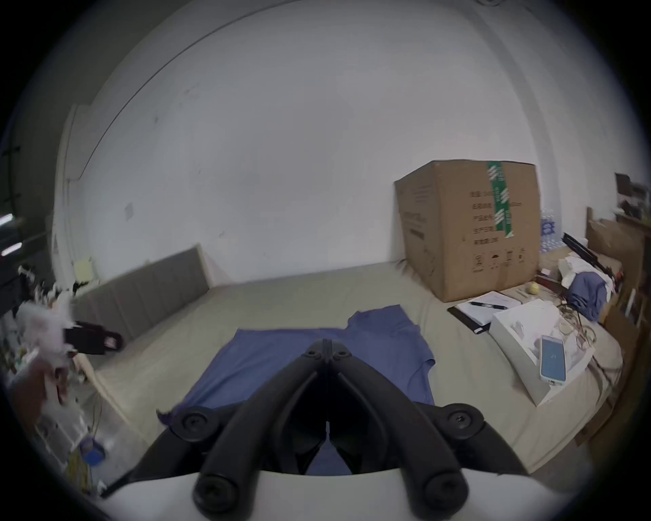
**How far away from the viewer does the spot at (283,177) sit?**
In this image, the depth of the spot at (283,177) is roughly 115.5 centimetres.

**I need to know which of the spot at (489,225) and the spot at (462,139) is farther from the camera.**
Out of the spot at (489,225) and the spot at (462,139), the one further from the camera is the spot at (462,139).

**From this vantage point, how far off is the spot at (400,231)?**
From the viewpoint of this photo, the spot at (400,231) is 115.6 centimetres away.

